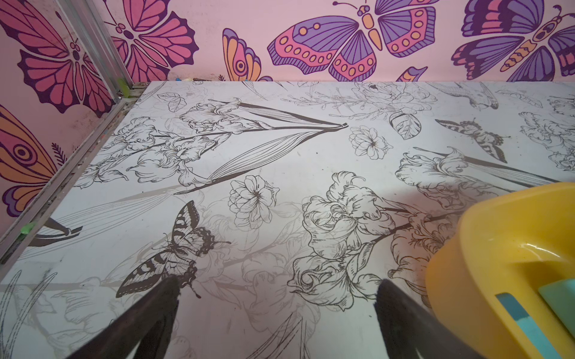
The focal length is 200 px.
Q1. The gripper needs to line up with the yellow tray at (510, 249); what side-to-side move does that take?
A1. right: 20.6cm

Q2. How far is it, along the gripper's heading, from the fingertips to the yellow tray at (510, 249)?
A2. 7.1cm

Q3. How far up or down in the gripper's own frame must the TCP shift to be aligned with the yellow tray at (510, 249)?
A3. down: 4.9cm

